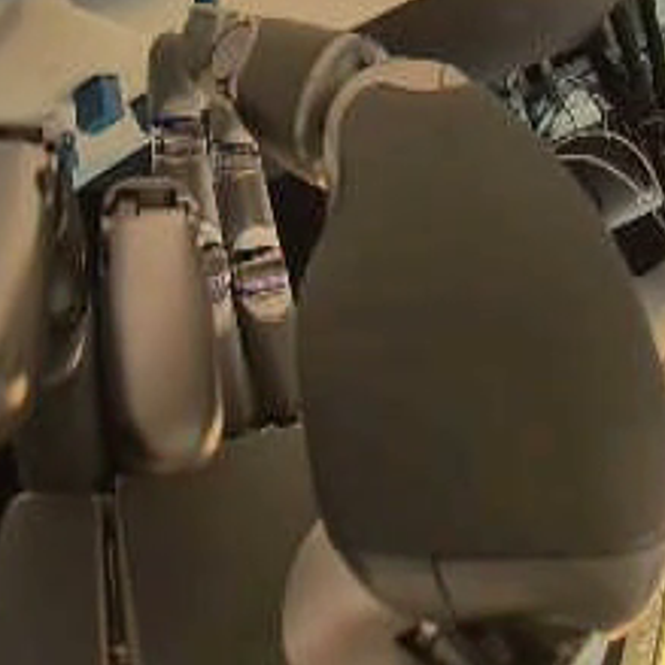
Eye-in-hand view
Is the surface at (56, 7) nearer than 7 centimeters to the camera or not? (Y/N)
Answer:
N
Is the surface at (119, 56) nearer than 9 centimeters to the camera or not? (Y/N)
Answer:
N
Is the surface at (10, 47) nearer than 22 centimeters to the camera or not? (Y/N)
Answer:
Y
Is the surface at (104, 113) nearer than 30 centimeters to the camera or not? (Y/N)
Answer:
Y
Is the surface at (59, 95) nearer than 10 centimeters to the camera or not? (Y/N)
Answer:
N
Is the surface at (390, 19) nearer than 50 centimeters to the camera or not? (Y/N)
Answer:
Y
